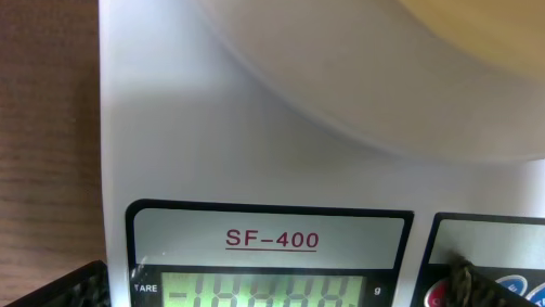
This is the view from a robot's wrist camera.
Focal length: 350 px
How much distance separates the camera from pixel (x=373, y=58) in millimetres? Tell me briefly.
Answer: Seen from the camera, pixel (x=373, y=58) lies at a depth of 68 millimeters.
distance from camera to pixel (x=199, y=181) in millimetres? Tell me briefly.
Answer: Pixel (x=199, y=181) appears at a camera distance of 79 millimeters.
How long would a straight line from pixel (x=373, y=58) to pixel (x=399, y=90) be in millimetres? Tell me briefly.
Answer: Pixel (x=399, y=90) lies at a distance from pixel (x=373, y=58) of about 9 millimeters.
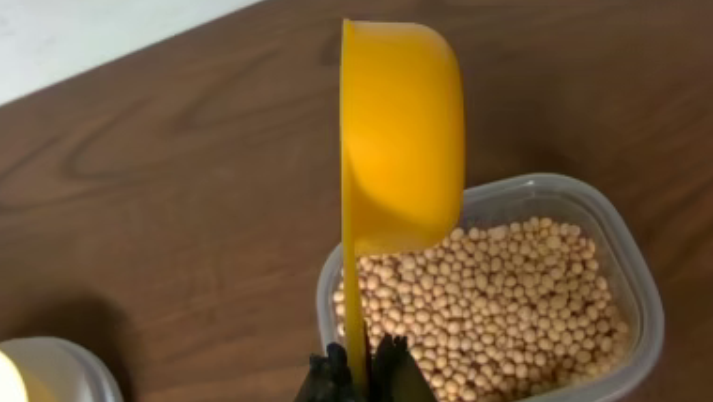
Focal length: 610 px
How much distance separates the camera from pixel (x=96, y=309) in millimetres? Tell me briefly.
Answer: Seen from the camera, pixel (x=96, y=309) lies at a depth of 439 millimeters.
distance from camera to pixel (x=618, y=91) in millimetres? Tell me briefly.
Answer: Pixel (x=618, y=91) appears at a camera distance of 417 millimeters.
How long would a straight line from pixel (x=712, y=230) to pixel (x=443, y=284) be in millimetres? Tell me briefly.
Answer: Pixel (x=443, y=284) lies at a distance from pixel (x=712, y=230) of about 170 millimeters.
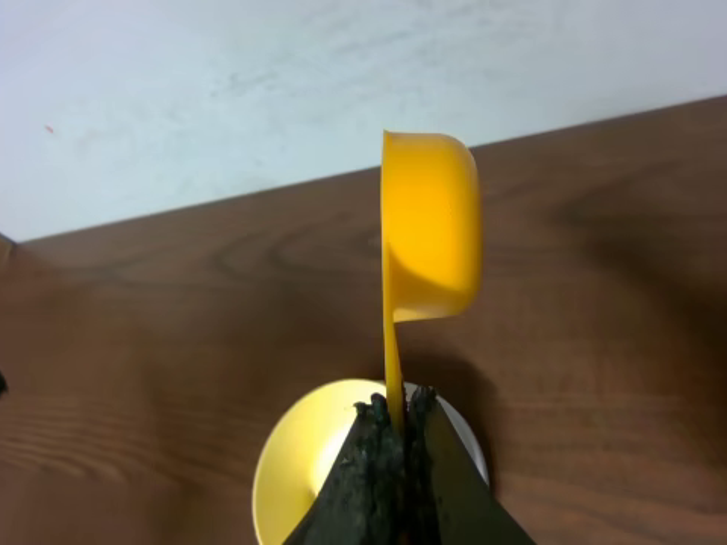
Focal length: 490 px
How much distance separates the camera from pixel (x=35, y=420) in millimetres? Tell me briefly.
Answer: Seen from the camera, pixel (x=35, y=420) lies at a depth of 582 millimeters.
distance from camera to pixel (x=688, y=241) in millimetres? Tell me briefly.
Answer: Pixel (x=688, y=241) appears at a camera distance of 350 millimeters.
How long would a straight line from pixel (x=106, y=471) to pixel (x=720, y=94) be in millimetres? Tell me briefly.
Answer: Pixel (x=720, y=94) lies at a distance from pixel (x=106, y=471) of about 661 millimeters.
